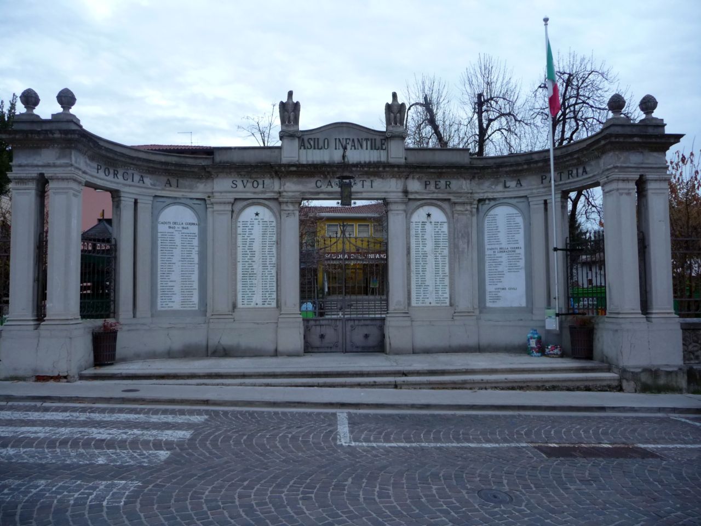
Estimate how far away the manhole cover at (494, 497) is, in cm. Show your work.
Edges: (477, 493), (513, 500)
Physical span ~ 35.5 cm
Span in the image = sqrt((513 - 477)**2 + (500 - 493)**2) = 37 px
Focal length ~ 540 px
Depth = focal length * physical span / span in the image = 540 * 35.5 / 37 = 518.1 cm
